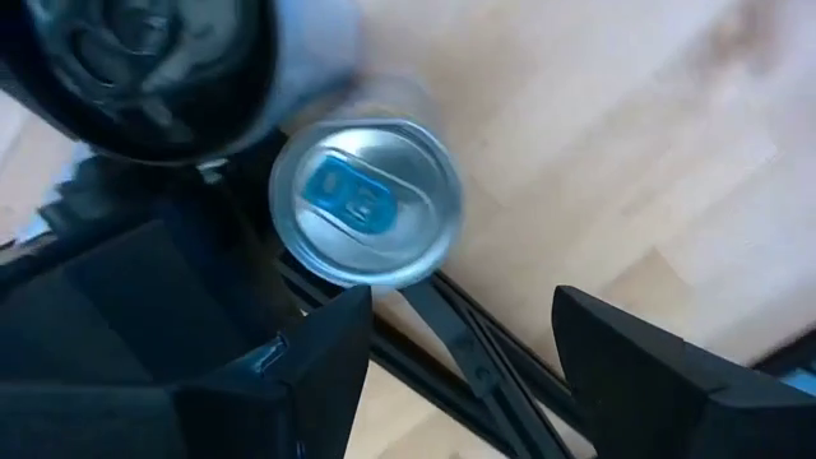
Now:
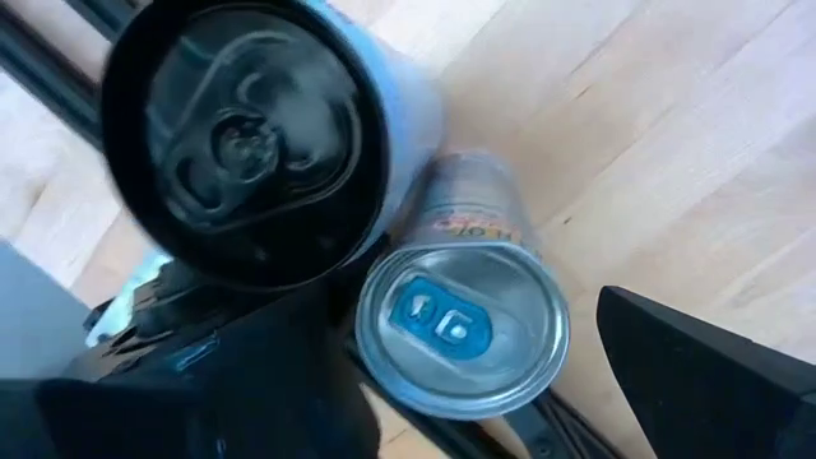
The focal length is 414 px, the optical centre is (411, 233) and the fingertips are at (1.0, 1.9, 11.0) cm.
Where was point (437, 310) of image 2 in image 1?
[347, 187]
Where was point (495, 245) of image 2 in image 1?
[397, 123]
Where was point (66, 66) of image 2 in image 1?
out of view
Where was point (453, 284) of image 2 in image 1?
[360, 163]
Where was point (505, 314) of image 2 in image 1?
[408, 190]
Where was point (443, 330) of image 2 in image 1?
[353, 207]
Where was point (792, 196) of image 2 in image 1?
[668, 116]
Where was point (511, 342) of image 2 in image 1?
[415, 218]
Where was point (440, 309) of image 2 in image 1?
[350, 186]
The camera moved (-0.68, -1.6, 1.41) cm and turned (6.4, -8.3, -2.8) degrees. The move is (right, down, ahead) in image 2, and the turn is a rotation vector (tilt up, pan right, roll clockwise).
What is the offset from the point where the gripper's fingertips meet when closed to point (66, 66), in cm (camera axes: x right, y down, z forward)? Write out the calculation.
Match in image 1: out of view, so can't triangulate
Depth: about 22.1 cm
Right of the camera: about -18.7 cm
Down from the camera: about -9.0 cm
From the fingertips = (right, down, depth) - fingertips = (-18.7, -9.0, 22.1) - (1.0, 1.9, 11.0) = (-19.7, -10.9, 11.1) cm
If I closed now, would that point be between the fingertips? no
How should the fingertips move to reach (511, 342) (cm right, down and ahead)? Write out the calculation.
Match in image 1: (415, 218)
Lens distortion: small
Corrected for the turn = (415, 218) rotated by (-6.4, 8.3, 2.8) degrees = (475, 266)
Parallax in y = 266 - 342 = -76 px
Pixels from centre = 266 - 233 = 33 px
Depth = (focal length * move down - pixels from centre * move ahead) / parallax = (414 * (-1.6) - 33 * 1.41) / (-76) = (-662.4 - 46.53) / (-76) = -708.93 / (-76) = 9.3 cm
Right of the camera = (x - centre x) * depth / focal length = (511 - 411) * 9.3 / 414 = 2.2 cm
Down from the camera = (y - centre y) * depth / focal length = (342 - 233) * 9.3 / 414 = 2.4 cm
From the fingertips = (right, down, depth) - fingertips = (2.2, 2.4, 9.3) - (1.0, 1.9, 11.0) = (1.2, 0.5, -1.7) cm
If I closed now, would that point be between the fingertips? yes
